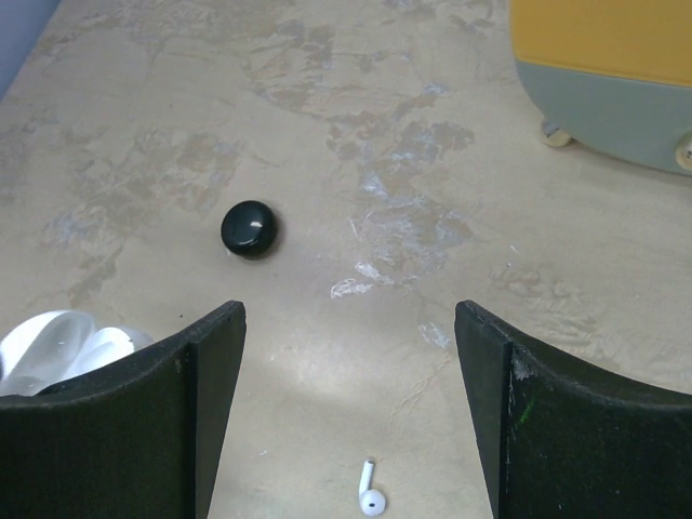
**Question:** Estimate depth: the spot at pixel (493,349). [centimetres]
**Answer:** I'd estimate 10.9 centimetres.

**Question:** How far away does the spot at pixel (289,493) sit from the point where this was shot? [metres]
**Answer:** 0.295 metres from the camera.

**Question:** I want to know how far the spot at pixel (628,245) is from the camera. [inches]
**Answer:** It's 11.2 inches away.

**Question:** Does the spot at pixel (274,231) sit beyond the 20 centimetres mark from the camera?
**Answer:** yes

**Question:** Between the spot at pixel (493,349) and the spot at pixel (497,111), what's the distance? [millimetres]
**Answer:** Roughly 286 millimetres in a straight line.

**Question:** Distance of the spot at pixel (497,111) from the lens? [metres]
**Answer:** Its depth is about 0.342 metres.

